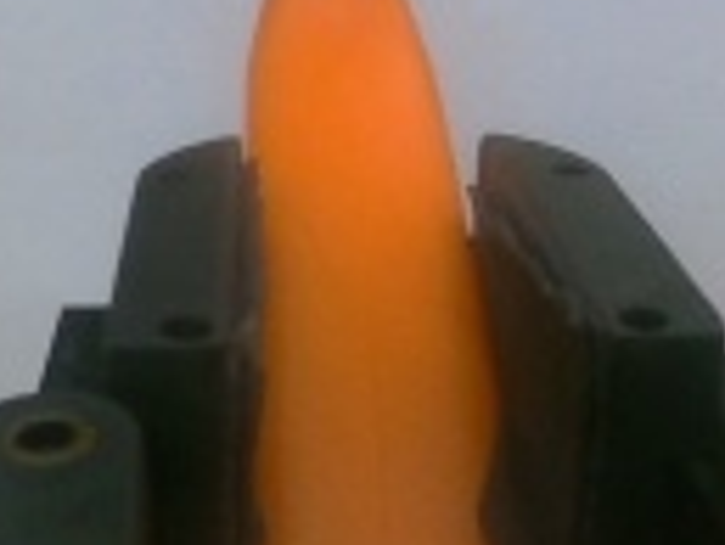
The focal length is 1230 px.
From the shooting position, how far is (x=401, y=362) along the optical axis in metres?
0.092

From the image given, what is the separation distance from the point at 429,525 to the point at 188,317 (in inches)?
0.88

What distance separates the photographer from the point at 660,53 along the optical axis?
34.1 centimetres

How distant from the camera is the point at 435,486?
8.8cm

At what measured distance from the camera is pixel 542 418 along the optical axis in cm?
8.5

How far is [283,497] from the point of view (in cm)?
8.7

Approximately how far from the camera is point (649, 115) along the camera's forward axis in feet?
1.041

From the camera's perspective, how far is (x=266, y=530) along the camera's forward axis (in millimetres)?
86

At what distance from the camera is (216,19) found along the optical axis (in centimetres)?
33.4

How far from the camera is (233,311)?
0.080 metres

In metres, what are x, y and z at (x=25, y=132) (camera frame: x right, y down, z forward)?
(-0.081, -0.034, 0.286)

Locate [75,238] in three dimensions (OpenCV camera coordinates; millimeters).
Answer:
(-62, -7, 260)

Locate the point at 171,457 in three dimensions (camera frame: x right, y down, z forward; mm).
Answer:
(-12, 12, 78)

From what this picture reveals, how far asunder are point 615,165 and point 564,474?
0.743 feet
